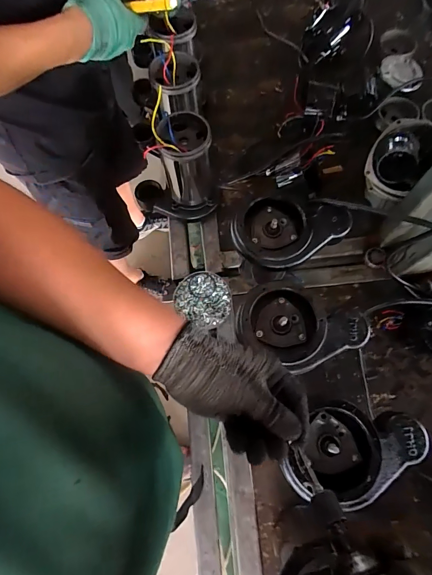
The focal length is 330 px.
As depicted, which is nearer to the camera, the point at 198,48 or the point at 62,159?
the point at 62,159

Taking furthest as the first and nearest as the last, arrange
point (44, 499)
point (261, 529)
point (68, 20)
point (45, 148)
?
point (45, 148) > point (261, 529) > point (68, 20) > point (44, 499)

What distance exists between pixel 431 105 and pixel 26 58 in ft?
2.621

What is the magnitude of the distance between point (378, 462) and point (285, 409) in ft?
0.531

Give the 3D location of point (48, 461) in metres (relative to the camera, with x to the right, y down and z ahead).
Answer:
(-0.104, 0.108, 0.208)

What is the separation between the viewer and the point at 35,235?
0.952 ft

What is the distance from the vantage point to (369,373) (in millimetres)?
591

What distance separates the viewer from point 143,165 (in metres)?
1.042

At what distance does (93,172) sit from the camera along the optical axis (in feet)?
2.780

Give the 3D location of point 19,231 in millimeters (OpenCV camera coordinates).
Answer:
(-170, -48, 286)

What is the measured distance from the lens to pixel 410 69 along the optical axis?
2.492ft

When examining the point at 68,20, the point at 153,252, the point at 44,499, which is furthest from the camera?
the point at 153,252

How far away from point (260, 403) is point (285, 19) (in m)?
1.015

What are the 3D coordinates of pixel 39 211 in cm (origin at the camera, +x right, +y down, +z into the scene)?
(-15.8, -6.8, 29.6)

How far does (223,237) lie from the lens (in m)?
0.668

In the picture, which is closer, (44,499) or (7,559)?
(7,559)

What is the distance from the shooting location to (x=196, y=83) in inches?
22.53

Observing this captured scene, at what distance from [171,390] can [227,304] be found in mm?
310

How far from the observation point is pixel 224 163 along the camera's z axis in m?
0.720

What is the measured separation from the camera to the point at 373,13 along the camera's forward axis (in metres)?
0.769

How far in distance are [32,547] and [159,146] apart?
49.2 cm

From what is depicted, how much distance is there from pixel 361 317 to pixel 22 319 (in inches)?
15.39

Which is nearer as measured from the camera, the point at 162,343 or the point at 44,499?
the point at 44,499
